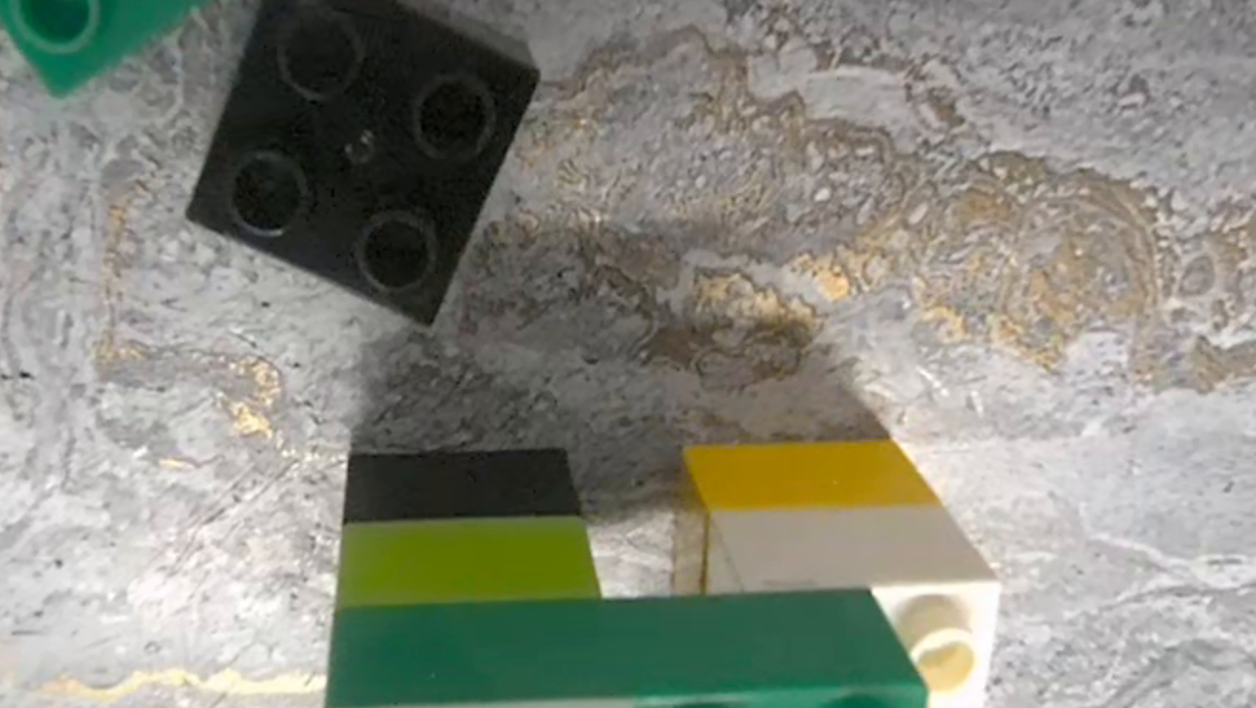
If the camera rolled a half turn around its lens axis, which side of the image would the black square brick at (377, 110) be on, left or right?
right

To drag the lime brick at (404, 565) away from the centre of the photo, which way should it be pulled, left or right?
left

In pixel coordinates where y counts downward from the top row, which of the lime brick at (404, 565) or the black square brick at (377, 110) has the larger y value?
the lime brick

